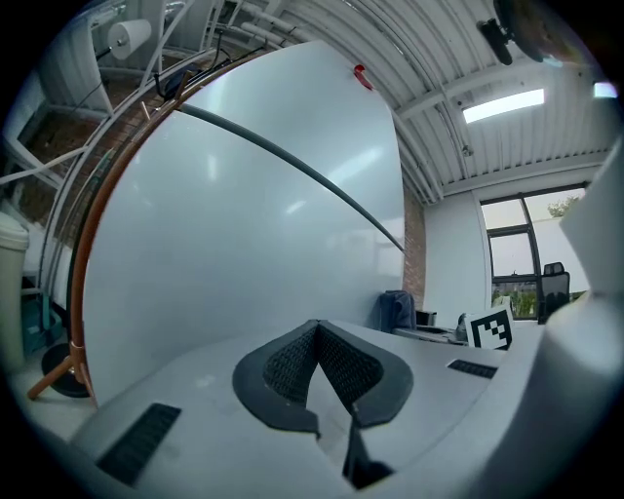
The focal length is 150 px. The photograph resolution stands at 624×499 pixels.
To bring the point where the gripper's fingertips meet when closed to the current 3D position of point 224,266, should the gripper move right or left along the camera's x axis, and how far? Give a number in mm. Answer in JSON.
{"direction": "left", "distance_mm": 87}

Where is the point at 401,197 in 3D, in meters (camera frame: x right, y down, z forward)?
(0.266, -0.162, 0.408)

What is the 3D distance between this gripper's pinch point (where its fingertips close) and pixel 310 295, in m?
0.059

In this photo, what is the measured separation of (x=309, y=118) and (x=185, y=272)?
268 mm

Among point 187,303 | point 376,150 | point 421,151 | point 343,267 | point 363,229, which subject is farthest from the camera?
point 421,151

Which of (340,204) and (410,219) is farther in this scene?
(410,219)

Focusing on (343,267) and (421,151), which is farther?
(421,151)

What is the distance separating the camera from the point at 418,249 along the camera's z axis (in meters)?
2.143

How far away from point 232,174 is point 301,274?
0.411 feet

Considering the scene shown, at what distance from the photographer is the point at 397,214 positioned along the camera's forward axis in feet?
1.174

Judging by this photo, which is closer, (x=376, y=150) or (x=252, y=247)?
(x=252, y=247)

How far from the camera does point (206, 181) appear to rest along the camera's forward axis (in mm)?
110

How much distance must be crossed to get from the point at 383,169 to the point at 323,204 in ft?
0.897

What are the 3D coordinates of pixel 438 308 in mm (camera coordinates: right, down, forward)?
(2121, 1016, 2025)

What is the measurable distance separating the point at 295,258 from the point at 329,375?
0.112 m

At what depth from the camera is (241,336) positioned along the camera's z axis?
0.395 feet

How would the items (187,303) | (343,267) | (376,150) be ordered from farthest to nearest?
(376,150) → (343,267) → (187,303)

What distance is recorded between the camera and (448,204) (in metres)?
2.261

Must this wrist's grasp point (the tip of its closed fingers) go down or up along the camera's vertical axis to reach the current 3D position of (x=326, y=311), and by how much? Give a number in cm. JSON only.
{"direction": "down", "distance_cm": 2.5}

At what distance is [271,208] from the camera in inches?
5.76

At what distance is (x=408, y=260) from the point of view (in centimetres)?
181.3

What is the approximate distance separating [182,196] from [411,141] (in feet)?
7.693

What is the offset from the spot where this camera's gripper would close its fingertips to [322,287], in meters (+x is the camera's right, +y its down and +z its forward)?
(0.001, -0.008, 0.068)

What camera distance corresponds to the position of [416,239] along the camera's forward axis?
83.64 inches

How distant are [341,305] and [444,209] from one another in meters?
3.386

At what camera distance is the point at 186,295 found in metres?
0.097

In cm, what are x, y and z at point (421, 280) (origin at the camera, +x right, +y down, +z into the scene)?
(178.0, 51.2, 214.7)
